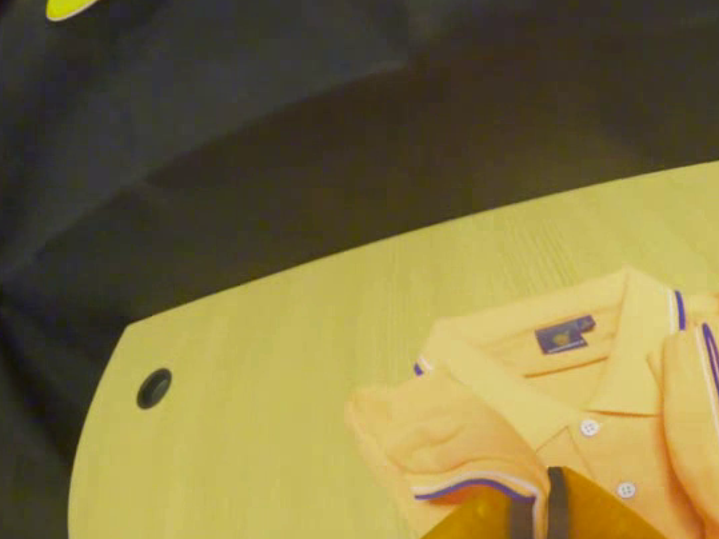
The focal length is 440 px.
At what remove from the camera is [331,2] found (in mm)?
334

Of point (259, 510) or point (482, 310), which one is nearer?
point (259, 510)

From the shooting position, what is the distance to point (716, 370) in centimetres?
15.4

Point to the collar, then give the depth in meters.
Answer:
(550,344), 0.258 meters

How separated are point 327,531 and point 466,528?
0.540 feet

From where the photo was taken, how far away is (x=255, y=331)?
434 mm

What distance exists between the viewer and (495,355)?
271mm

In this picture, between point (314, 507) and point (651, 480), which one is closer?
point (651, 480)

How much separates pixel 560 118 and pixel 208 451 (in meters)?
0.47

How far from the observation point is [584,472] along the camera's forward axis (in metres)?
0.18

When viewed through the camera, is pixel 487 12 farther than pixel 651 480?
Yes

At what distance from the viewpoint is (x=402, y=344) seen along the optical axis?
330mm

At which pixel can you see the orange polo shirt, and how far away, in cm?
(615, 419), 19.1 cm

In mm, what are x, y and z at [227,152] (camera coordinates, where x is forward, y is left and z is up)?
(432, 152, 136)

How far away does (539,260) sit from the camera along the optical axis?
0.34 m

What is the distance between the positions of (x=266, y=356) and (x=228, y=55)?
33.0 centimetres

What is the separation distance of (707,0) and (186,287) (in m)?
0.70

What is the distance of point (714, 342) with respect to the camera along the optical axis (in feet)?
0.54

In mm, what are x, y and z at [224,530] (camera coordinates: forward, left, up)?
(250, 123, -201)
